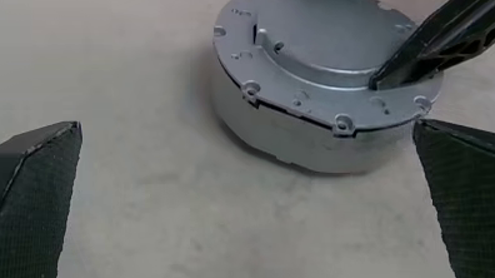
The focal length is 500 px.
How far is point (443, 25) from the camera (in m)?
0.170
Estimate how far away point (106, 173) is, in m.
0.170
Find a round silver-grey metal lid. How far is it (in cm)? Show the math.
Location: (301, 53)
Opposite edges: (219, 15), (435, 97)
Span in pixels = √((435 − 219)² + (97 − 15)²) = 231 px
True span ≈ 8.7 cm
Depth = focal length × true span ÷ span in pixels = 500 × 8.7 ÷ 231 = 18.8 cm
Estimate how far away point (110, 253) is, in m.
0.147
